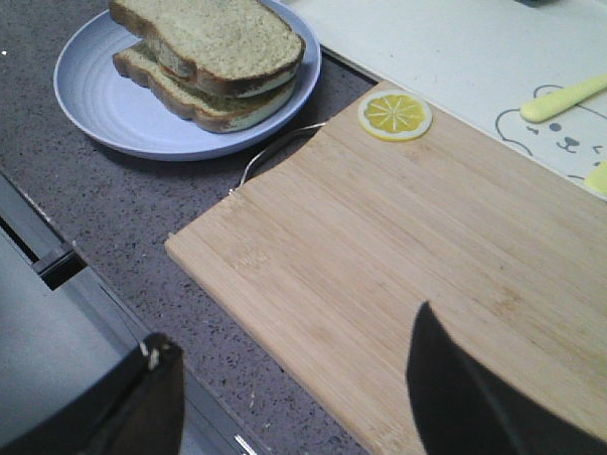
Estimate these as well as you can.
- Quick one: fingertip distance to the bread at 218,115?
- 309 mm.
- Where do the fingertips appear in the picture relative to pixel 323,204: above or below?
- Below.
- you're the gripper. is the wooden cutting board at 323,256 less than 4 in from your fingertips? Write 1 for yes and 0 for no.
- 0
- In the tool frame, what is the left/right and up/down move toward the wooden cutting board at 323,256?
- 23 mm right, 59 mm down.
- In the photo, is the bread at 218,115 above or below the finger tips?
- Above.
